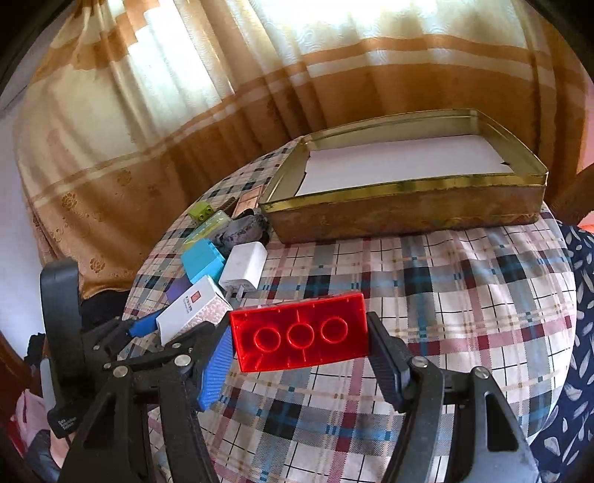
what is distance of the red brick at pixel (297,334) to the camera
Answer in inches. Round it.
4 inches
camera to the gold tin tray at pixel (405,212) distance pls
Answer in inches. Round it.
7 inches
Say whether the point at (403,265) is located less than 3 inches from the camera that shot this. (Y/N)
N
